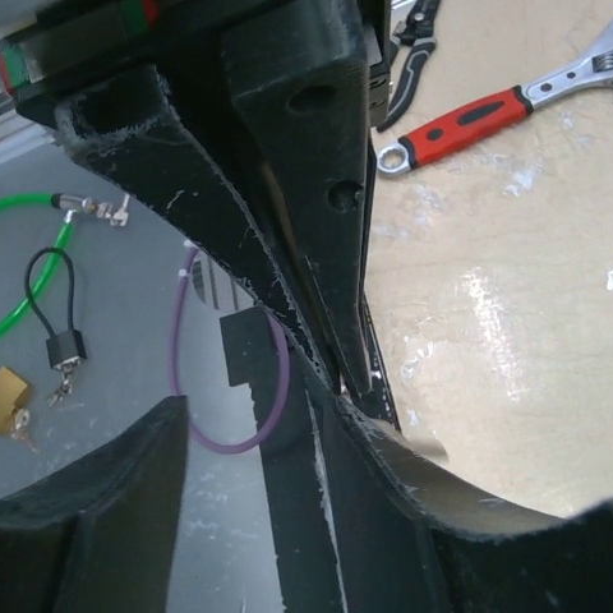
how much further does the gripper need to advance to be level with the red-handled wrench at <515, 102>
36.1 centimeters ahead.
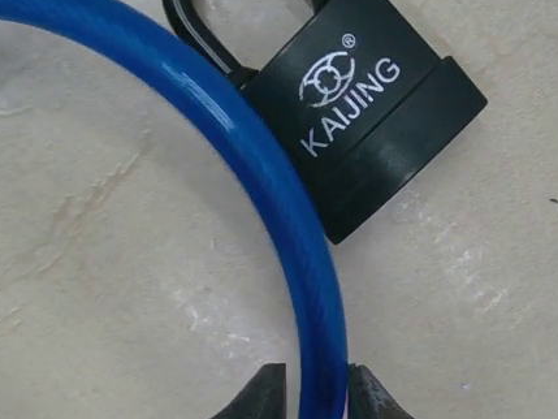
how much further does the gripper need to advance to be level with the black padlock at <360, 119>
4.8 centimeters ahead.
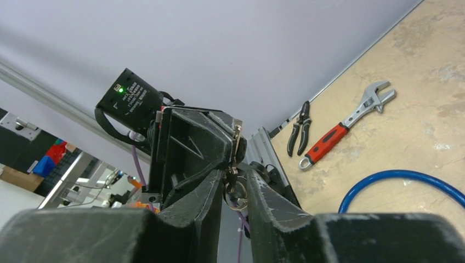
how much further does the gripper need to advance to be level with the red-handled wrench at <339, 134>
26.0 centimeters ahead.
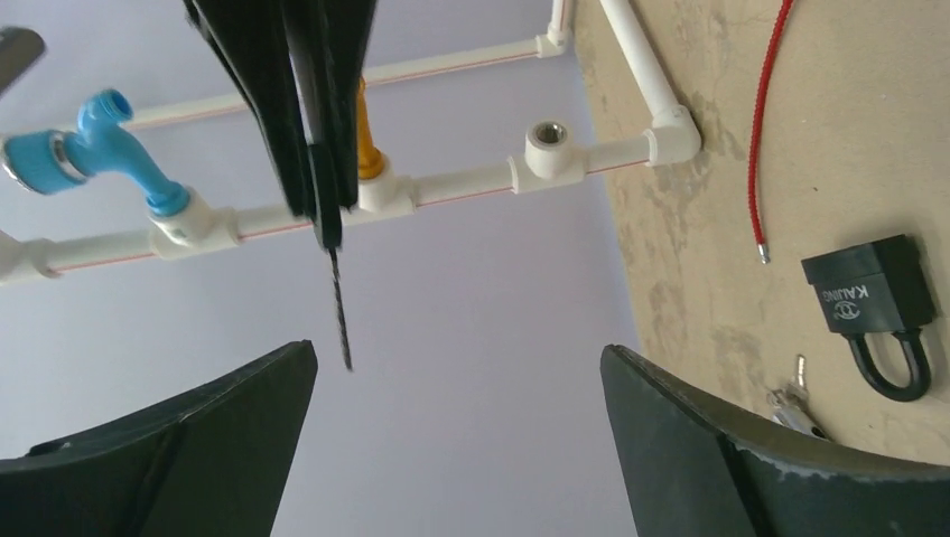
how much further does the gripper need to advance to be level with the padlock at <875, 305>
7.2 centimeters ahead.
